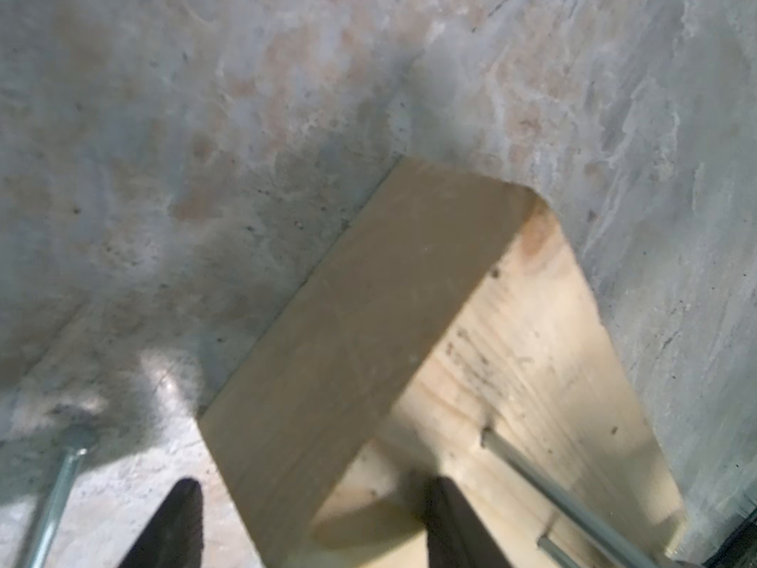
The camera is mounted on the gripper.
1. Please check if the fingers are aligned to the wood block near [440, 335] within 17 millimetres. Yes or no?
no
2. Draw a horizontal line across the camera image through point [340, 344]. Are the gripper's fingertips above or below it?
below
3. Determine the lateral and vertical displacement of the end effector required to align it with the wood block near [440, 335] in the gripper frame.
23 millimetres to the right and 33 millimetres up
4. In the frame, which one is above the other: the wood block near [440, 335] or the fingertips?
the wood block near [440, 335]
